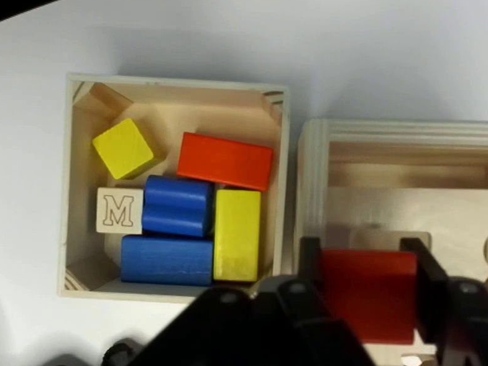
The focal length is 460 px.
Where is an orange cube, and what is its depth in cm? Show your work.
Pixel: (369, 302)
Edges: (368, 250), (368, 343)
Size in the image = 343 − 250 = 93 px
True size ≈ 3.0 cm
Depth = focal length × true size ÷ size in the image = 460 × 3.0 ÷ 93 = 14.8 cm
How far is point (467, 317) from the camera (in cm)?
11.1
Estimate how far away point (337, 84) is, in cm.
32.5
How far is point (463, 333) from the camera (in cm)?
10.9
